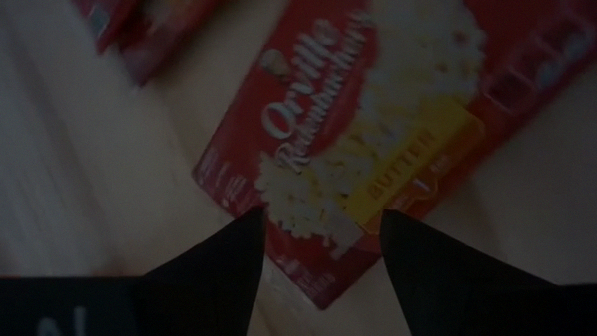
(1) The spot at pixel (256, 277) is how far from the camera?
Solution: about 9.0 cm
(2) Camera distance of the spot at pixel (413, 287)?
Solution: about 8.2 cm
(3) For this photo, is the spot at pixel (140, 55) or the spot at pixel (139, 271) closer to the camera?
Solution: the spot at pixel (140, 55)
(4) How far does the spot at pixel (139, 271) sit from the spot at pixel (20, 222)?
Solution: about 17.7 cm
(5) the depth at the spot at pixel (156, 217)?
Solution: about 21.3 cm
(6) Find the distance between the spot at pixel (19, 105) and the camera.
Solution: about 26.4 cm
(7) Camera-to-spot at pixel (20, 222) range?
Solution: about 30.5 cm
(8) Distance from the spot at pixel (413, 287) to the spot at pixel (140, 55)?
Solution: about 17.2 cm
